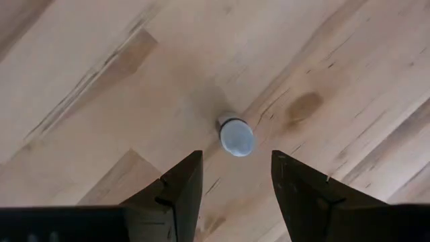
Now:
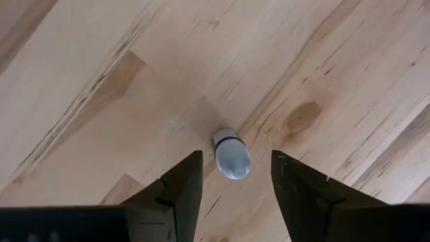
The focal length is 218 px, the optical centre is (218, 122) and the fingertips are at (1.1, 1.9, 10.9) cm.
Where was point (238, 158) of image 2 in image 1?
[242, 137]
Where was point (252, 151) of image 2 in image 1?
[255, 133]
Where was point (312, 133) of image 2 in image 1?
[312, 123]
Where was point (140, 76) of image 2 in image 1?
[151, 55]
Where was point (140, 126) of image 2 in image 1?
[148, 104]
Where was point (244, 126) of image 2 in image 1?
[248, 110]
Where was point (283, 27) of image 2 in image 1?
[291, 21]
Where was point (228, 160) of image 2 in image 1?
[233, 138]
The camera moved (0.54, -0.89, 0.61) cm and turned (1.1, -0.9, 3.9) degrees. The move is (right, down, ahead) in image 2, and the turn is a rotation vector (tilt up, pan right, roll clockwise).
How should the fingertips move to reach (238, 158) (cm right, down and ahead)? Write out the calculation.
Match in image 1: (242, 137)
Lens distortion: small
With the camera's turn undone = (242, 137) rotated by (-1.1, 0.9, -3.9) degrees = (247, 139)
Parallax in y = 139 - 158 = -19 px
Pixels from centre = 139 - 122 = 17 px
Depth = (focal length * move down - pixels from centre * move ahead) / parallax = (218 * (-0.89) - 17 * 0.61) / (-19) = (-194.02 - 10.37) / (-19) = -204.39 / (-19) = 10.8 cm
Right of the camera = (x - centre x) * depth / focal length = (238 - 218) * 10.8 / 218 = 1.0 cm
Down from the camera = (y - centre y) * depth / focal length = (158 - 122) * 10.8 / 218 = 1.8 cm
Offset = (right, down, depth) - fingertips = (1.0, 1.8, 10.8) - (1.1, 1.9, 10.9) = (-0.1, -0.1, -0.1) cm
Would closing now pinch that exact spot? yes
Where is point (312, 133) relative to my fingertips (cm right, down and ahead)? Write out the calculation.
Match in image 1: (312, 123)
Lens distortion: small
With the camera's turn undone = (312, 123) rotated by (-1.1, 0.9, -3.9) degrees = (316, 121)
Parallax in y = 121 - 133 = -12 px
Pixels from centre = 121 - 122 = -1 px
Depth = (focal length * move down - pixels from centre * move ahead) / parallax = (218 * (-0.89) - (-1) * 0.61) / (-12) = (-194.02 - (-0.61)) / (-12) = -193.41 / (-12) = 16.1 cm
Right of the camera = (x - centre x) * depth / focal length = (312 - 218) * 16.1 / 218 = 6.9 cm
Down from the camera = (y - centre y) * depth / focal length = (133 - 122) * 16.1 / 218 = 0.8 cm
Offset = (right, down, depth) - fingertips = (6.9, 0.8, 16.1) - (1.1, 1.9, 10.9) = (5.8, -1.1, 5.2) cm
Would closing now pinch that exact spot? no
